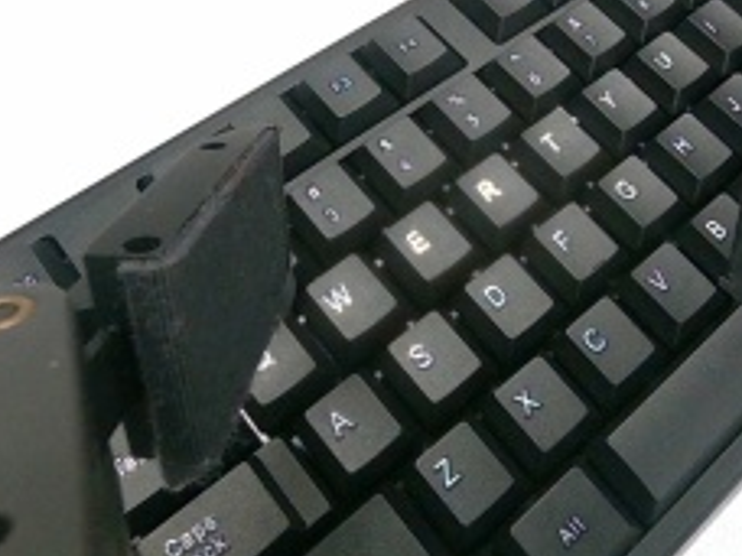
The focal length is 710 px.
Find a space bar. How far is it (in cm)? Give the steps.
Pixel: (701, 404)
Endpoints: (663, 385), (723, 444)
Size in the image = √((723 − 663)² + (444 − 385)²) = 84 px
True size ≈ 1.5 cm
Depth = focal length × true size ÷ size in the image = 710 × 1.5 ÷ 84 = 12.7 cm
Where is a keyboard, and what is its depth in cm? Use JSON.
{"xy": [525, 395], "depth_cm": 13.0}
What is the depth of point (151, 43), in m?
0.183
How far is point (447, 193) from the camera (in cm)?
14.9
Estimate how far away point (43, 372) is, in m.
0.065
